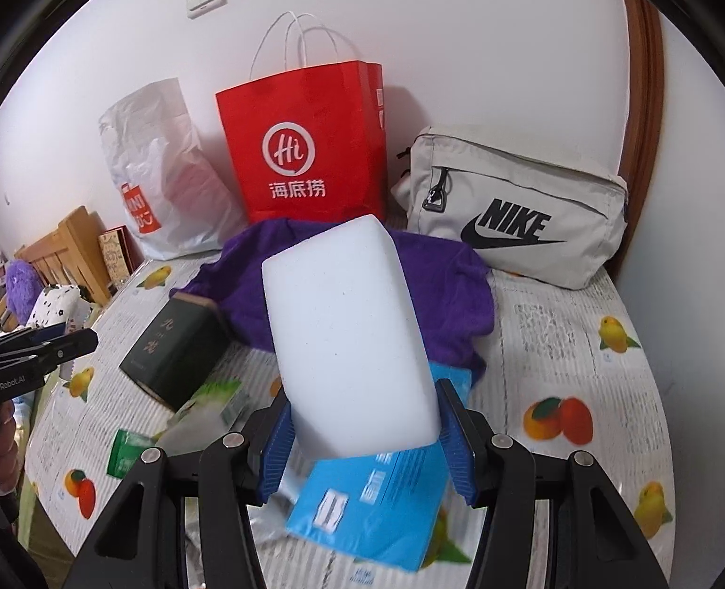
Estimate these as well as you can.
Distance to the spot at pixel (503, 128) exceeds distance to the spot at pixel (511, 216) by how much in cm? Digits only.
7.1
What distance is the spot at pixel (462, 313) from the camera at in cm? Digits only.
27.6
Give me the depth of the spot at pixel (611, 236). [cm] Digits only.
29.3
